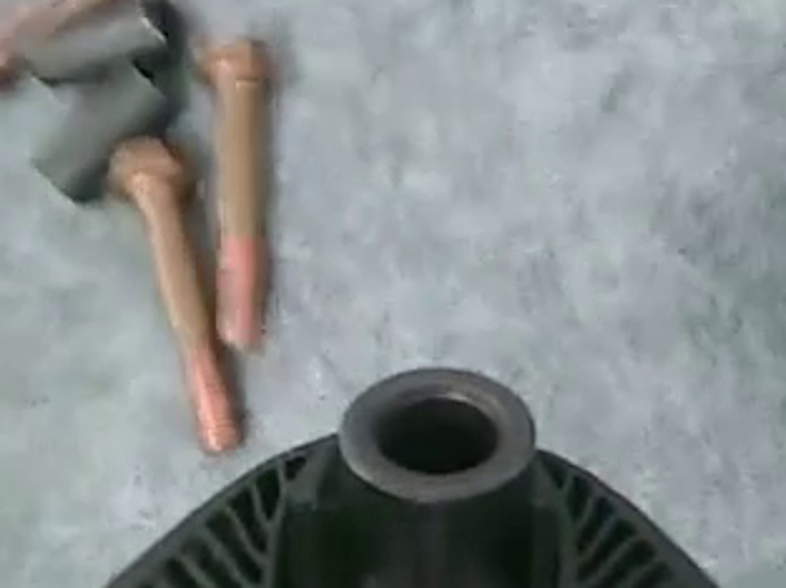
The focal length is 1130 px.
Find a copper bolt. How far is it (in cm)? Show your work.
Location: (151, 174)
Edge pixels: (136, 140), (240, 434)
Span in the image = √((240 - 136)² + (434 - 140)²) = 312 px
Physical span ≈ 7.5 cm
Depth = focal length × physical span / span in the image = 1130 × 7.5 / 312 = 27.2 cm
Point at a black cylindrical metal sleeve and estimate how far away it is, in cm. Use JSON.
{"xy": [463, 526], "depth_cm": 10.8}
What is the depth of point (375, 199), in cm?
26.3
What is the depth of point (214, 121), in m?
0.279
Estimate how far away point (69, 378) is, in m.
0.272
